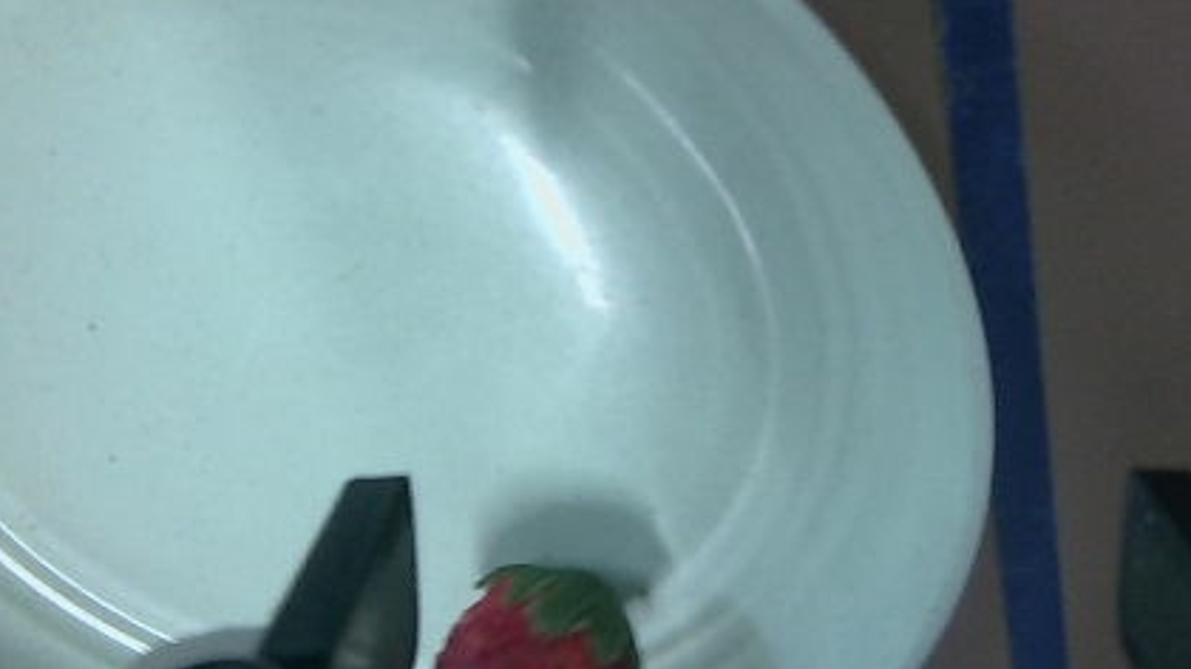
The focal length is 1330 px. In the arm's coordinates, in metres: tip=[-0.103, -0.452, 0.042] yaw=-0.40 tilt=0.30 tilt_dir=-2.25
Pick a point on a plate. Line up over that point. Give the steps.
Plate: at (262, 123)
Spot straight below the gripper: (777, 354)
Offset right in the picture ≈ -0.071 m
Offset up in the picture ≈ 0.033 m
Picture right, in the arm's axes = (cos(yaw), sin(yaw)) = (cos(-0.40), sin(-0.40)) = (0.921, -0.389)
Picture up, in the arm's axes = (-sin(yaw), cos(yaw)) = (0.389, 0.921)
Move = offset right × picture right + offset up × picture up = -0.071 × (0.921, -0.389) + 0.033 × (0.389, 0.921) = (-0.053, 0.058) m
Goal = tip + move = (-0.103, -0.452) + (-0.053, 0.058) = (-0.156, -0.394) m
Distance to move = √((-0.053)² + 0.058²) = 0.079 m
Lined up before moving (within 0.02 m)? 0.079 ≥ 0.02, so no
